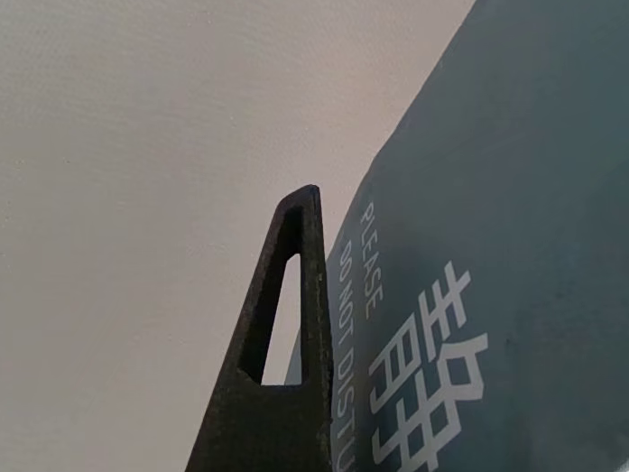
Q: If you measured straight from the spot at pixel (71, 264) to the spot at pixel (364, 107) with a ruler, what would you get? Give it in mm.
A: About 118 mm.
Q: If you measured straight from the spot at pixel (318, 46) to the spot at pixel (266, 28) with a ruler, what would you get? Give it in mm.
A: About 19 mm.
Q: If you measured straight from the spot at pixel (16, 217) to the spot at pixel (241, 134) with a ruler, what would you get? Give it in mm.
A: About 79 mm.
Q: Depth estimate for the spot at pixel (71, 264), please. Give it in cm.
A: Roughly 20.6 cm.
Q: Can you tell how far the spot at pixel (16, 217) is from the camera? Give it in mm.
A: It's roughly 189 mm from the lens.
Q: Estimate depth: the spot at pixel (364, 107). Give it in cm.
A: The spot at pixel (364, 107) sits about 20.6 cm away.
